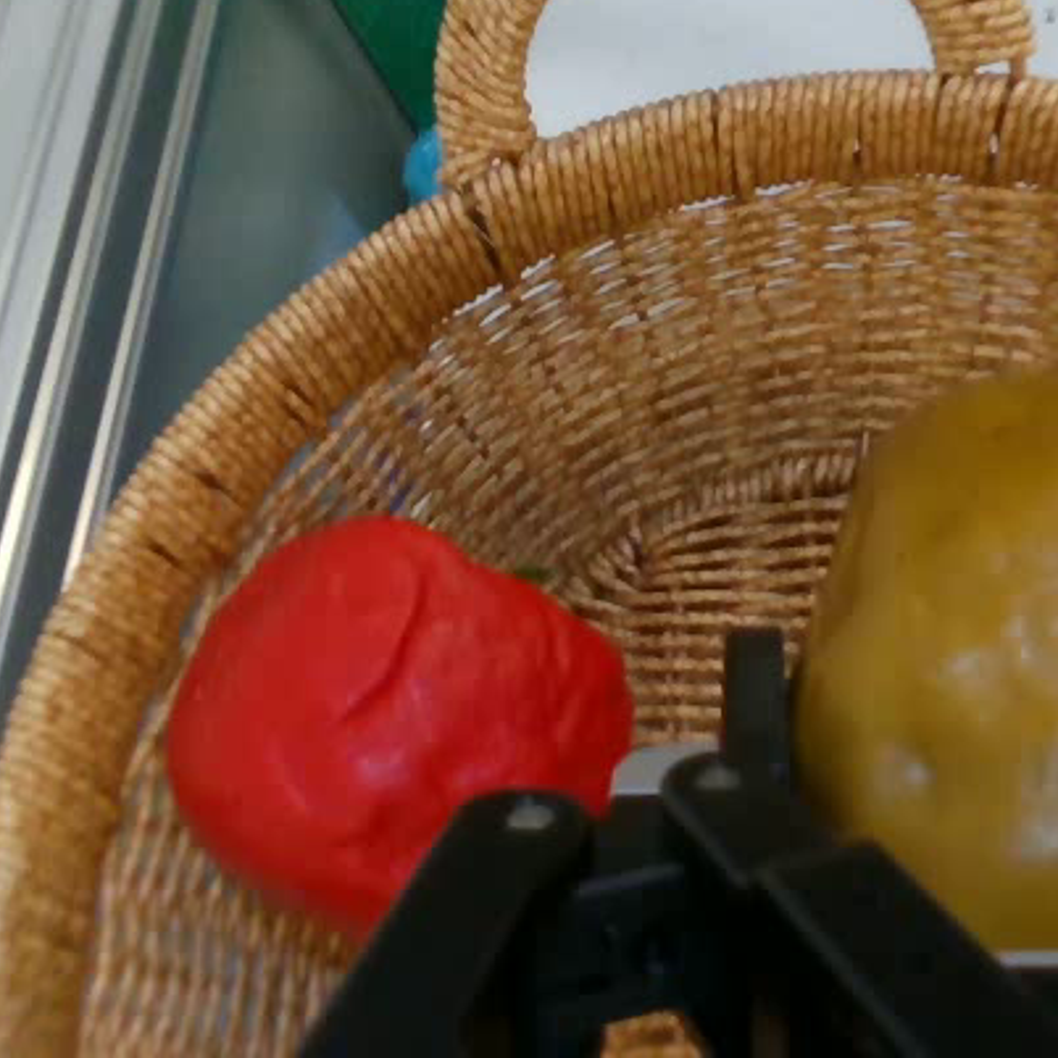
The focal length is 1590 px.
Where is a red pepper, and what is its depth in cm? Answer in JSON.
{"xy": [388, 717], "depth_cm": 25.0}
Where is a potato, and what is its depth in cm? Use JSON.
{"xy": [1043, 648], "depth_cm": 15.3}
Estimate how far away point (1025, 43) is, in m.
0.272
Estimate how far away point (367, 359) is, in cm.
29.7
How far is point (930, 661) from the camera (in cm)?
15.5
